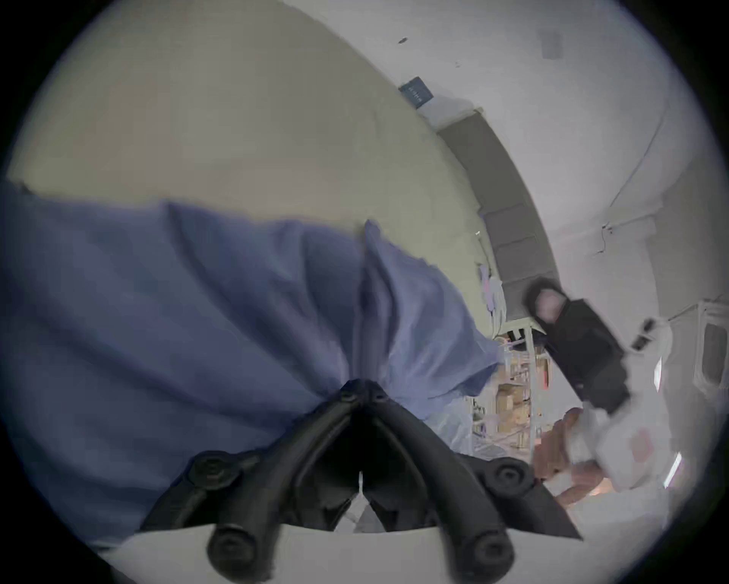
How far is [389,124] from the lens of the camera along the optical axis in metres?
0.315

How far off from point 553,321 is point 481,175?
3.361 feet

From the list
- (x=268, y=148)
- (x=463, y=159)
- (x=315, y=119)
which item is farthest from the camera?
(x=463, y=159)

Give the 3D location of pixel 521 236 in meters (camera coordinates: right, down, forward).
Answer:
(0.672, -0.242, 0.749)

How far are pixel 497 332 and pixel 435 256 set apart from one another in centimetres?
55.9

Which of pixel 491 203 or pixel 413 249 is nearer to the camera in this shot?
pixel 413 249

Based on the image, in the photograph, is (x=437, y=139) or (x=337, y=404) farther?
(x=437, y=139)

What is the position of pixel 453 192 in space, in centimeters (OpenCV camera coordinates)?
(26.3, -30.0, 56.6)

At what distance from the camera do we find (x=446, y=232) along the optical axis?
1.291 feet

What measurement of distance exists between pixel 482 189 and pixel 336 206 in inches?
38.91

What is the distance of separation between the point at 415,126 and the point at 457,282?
0.489m

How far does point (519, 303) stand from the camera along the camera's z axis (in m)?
0.748

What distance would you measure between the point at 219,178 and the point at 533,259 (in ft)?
3.315

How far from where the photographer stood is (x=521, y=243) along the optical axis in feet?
2.455

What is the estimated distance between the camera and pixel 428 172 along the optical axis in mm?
416

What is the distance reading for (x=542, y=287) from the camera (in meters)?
0.128

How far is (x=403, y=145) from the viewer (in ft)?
1.096

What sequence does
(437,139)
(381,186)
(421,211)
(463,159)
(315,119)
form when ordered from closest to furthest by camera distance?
(315,119) → (381,186) → (421,211) → (437,139) → (463,159)

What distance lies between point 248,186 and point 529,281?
977mm

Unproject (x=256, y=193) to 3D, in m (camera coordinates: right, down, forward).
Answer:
(-0.063, -0.057, 0.106)

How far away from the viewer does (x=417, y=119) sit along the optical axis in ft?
1.944

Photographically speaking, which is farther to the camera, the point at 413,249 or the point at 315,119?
the point at 413,249

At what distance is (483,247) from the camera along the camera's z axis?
726 millimetres
